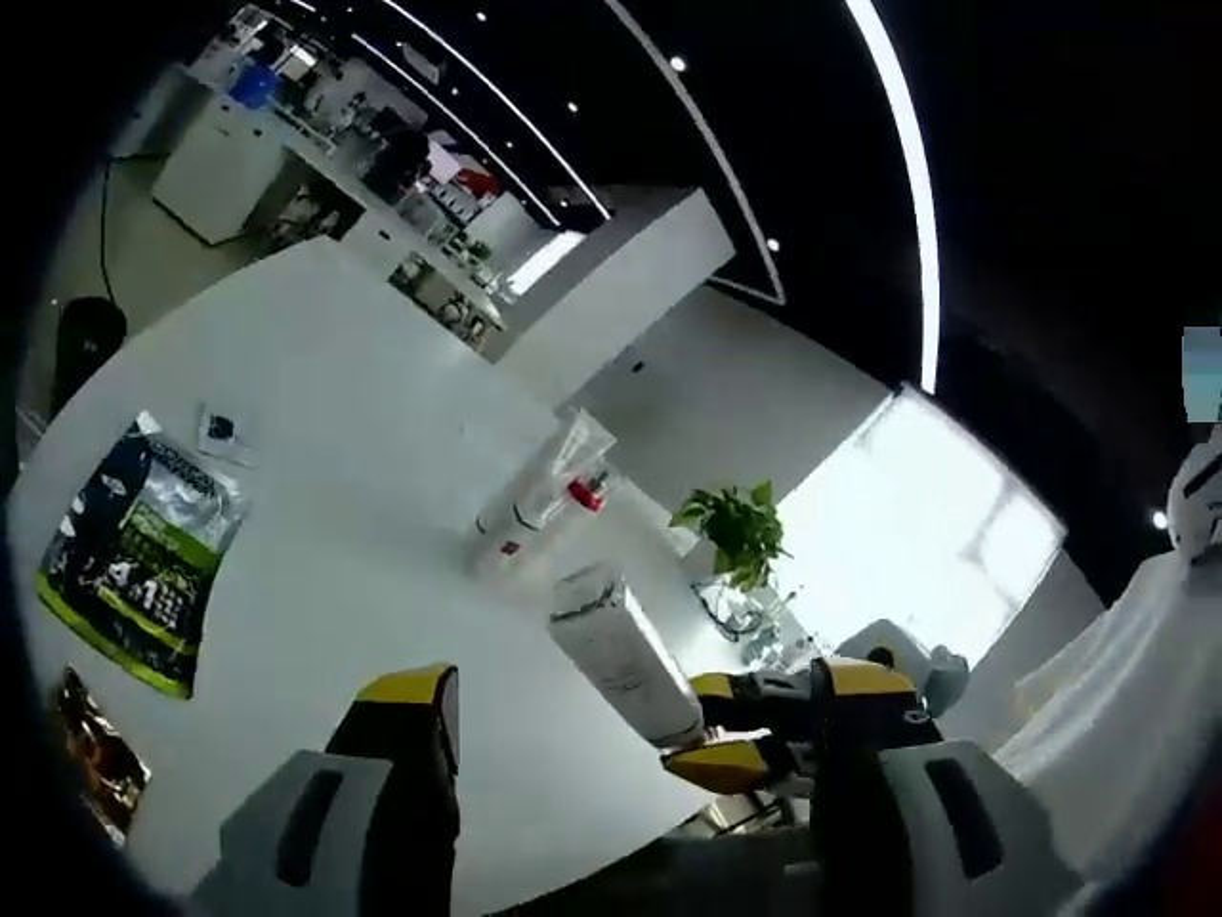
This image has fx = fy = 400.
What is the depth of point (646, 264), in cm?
272.8
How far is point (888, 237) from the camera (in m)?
1.856
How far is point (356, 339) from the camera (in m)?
0.477
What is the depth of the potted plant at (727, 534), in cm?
132.4
